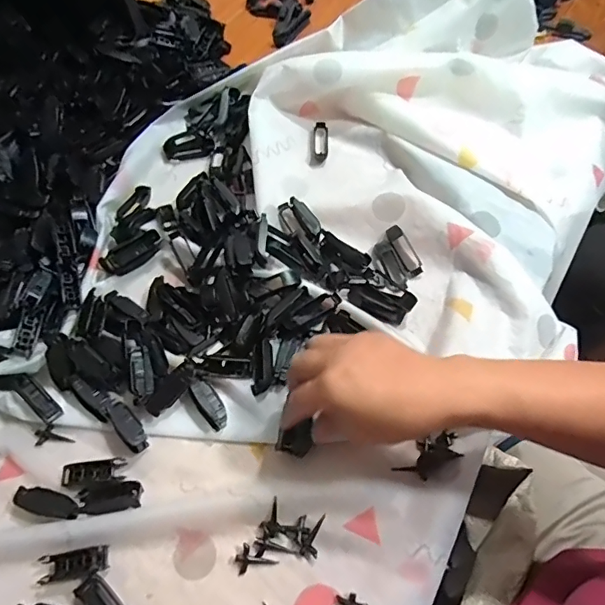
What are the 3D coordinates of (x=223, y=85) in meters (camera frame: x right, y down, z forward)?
(-0.095, -0.263, 0.569)

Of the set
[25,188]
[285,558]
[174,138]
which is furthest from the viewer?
[174,138]

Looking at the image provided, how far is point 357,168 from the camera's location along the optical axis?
0.529 m

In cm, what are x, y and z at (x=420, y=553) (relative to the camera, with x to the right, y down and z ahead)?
(8.8, 18.6, 34.9)

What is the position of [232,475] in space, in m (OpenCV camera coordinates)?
(-0.057, 0.140, 0.382)

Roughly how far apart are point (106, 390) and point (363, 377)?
0.234 m

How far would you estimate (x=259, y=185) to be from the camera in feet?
1.642

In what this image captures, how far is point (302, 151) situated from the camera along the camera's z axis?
540 mm

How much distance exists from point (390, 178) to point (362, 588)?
15.03 inches

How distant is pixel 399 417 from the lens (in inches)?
11.68

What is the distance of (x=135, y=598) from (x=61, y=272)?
27.7 centimetres

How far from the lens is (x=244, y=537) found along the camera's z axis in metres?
0.360

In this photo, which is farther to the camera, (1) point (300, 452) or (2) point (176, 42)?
(2) point (176, 42)

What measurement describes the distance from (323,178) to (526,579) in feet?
1.408

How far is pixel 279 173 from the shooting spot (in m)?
0.513

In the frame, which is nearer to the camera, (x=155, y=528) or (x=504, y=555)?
(x=155, y=528)

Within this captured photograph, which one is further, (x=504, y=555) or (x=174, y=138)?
(x=174, y=138)

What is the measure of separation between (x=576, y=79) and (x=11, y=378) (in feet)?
2.135

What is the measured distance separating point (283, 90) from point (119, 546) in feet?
1.546

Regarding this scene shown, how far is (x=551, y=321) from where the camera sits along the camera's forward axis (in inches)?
17.26

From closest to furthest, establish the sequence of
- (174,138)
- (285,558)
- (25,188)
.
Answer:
(285,558) < (25,188) < (174,138)

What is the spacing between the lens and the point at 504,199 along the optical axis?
478mm

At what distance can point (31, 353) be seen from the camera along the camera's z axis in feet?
1.330
